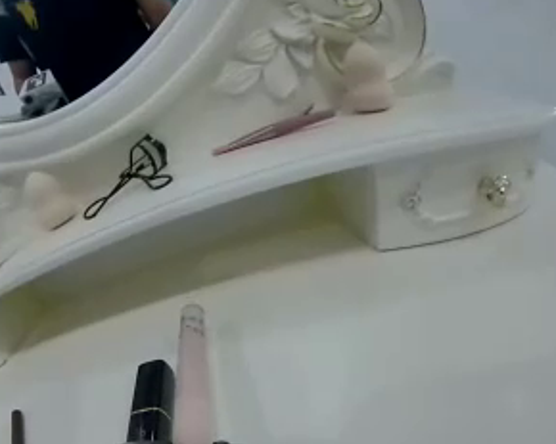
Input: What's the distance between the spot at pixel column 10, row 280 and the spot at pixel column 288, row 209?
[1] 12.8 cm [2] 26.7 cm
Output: [2] 26.7 cm
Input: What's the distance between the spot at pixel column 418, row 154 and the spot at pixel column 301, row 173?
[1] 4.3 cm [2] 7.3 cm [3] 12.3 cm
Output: [2] 7.3 cm
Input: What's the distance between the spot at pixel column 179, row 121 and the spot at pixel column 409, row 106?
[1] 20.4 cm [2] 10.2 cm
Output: [1] 20.4 cm
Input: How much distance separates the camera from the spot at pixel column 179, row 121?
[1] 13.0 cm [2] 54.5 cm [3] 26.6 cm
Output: [3] 26.6 cm
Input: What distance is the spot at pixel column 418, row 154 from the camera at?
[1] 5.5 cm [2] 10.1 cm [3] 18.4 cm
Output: [3] 18.4 cm
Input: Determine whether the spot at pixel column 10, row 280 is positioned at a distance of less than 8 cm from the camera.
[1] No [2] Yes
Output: [1] No
